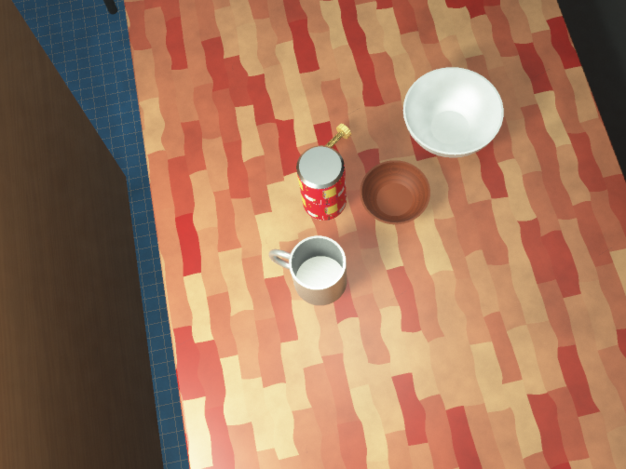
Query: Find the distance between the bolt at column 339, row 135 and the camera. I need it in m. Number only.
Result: 1.25
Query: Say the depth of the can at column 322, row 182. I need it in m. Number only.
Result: 1.10
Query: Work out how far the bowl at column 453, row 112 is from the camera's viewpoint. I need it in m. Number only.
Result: 1.26
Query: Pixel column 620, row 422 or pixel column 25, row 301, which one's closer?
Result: pixel column 620, row 422
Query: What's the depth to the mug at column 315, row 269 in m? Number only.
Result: 1.18
